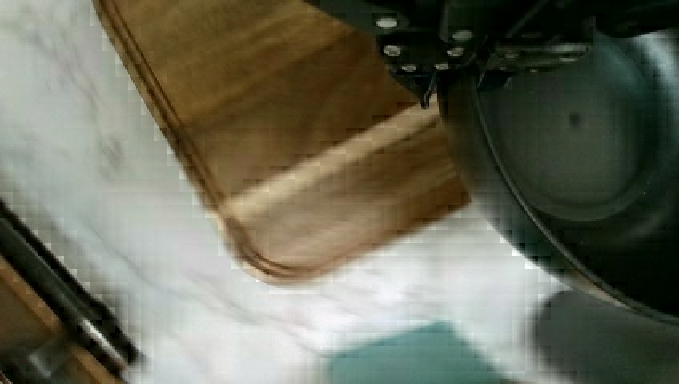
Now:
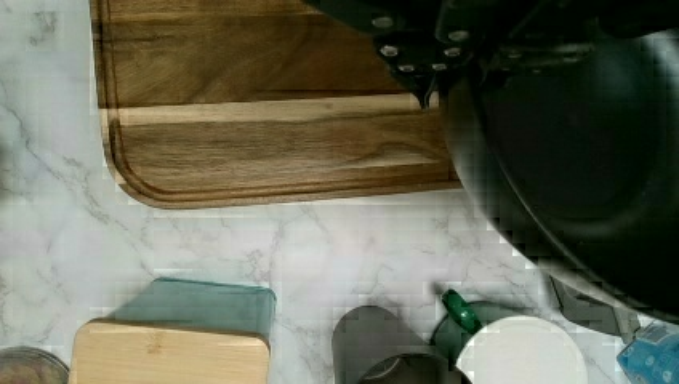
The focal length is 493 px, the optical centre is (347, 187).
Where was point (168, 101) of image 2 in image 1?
[270, 174]
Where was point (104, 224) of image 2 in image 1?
[258, 326]
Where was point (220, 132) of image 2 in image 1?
[333, 182]
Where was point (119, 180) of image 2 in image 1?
[258, 274]
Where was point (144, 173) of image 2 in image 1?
[279, 257]
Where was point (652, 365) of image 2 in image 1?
out of view
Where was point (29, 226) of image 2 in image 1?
[184, 361]
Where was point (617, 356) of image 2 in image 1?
out of view
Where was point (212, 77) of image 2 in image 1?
[302, 131]
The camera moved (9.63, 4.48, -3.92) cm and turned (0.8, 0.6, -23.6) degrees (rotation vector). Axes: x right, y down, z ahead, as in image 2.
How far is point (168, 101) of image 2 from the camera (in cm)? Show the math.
In image 1: (270, 174)
Lens distortion: small
Corrected for the turn = (270, 174) rotated by (-0.8, -0.6, 23.6) degrees = (275, 150)
Parallax in x = 275 - 168 = 107 px
Pixels from centre = 275 - 347 = -72 px
Depth = (focal length * move right - pixels from centre * move ahead) / parallax = (493 * 9.63 - (-72) * (-3.92)) / 107 = (4747.59 - 282.24) / 107 = 4465.35 / 107 = 41.7 cm
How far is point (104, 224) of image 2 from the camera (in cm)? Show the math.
In image 1: (258, 326)
Lens distortion: small
Corrected for the turn = (258, 326) rotated by (-0.8, -0.6, 23.6) degrees = (203, 285)
Parallax in x = 203 - 104 = 99 px
Pixels from centre = 203 - 347 = -144 px
Depth = (focal length * move right - pixels from centre * move ahead) / parallax = (493 * 9.63 - (-144) * (-3.92)) / 99 = (4747.59 - 564.48) / 99 = 4183.11 / 99 = 42.3 cm
